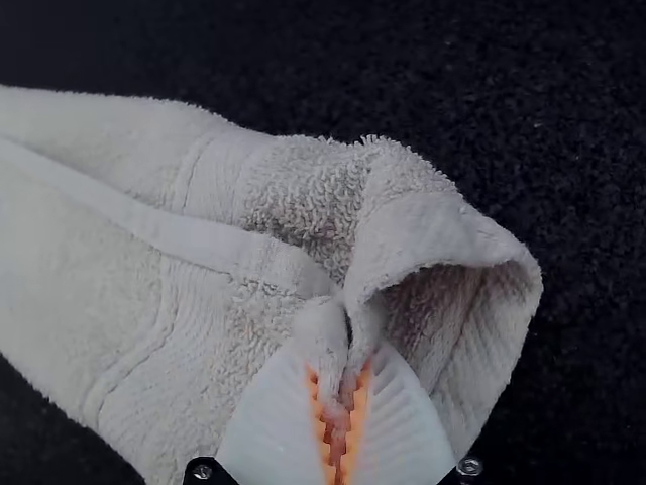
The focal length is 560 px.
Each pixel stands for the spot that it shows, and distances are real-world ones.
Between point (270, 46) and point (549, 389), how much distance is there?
0.130 m

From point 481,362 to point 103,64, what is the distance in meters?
0.200

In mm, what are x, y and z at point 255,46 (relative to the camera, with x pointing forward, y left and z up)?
(170, 24, 67)

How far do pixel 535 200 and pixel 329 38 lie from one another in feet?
0.265

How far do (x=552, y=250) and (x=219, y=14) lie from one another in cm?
14.6

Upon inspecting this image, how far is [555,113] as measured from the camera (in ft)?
0.386

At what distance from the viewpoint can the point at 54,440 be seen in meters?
0.162

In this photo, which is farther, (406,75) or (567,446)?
(406,75)

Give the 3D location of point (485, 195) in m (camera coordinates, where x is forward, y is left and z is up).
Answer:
(0.121, -0.034, 0.013)

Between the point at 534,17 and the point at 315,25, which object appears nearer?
the point at 534,17

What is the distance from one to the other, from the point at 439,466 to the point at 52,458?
13.8 cm

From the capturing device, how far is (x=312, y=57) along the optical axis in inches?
6.18

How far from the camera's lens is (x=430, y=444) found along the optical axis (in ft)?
0.332

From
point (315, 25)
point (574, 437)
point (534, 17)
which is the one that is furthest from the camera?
point (315, 25)

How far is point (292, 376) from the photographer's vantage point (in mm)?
115

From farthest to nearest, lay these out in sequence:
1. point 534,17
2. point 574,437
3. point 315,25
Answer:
point 315,25 > point 534,17 > point 574,437

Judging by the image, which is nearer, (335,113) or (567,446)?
(567,446)

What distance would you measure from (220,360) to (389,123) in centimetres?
7.2

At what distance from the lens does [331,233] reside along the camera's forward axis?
0.422 feet

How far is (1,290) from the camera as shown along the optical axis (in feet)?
0.577

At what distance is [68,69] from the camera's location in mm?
234

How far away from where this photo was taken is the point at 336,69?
151mm

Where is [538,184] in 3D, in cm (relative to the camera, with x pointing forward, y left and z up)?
(11.5, -4.6, 1.5)
